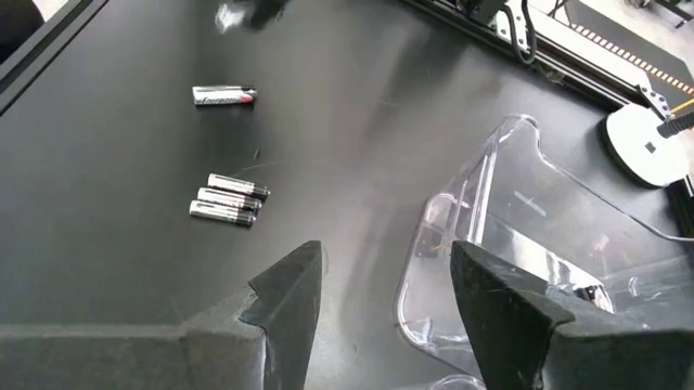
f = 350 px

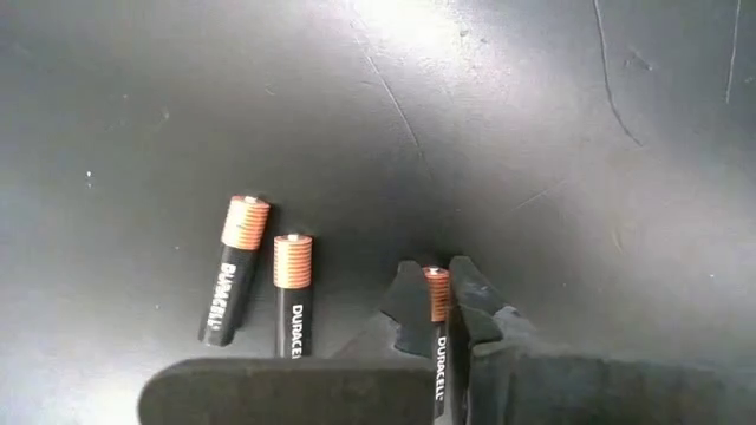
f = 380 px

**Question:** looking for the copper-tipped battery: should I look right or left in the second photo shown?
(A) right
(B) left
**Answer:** (B) left

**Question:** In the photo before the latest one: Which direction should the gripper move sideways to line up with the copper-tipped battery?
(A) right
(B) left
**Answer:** (B) left

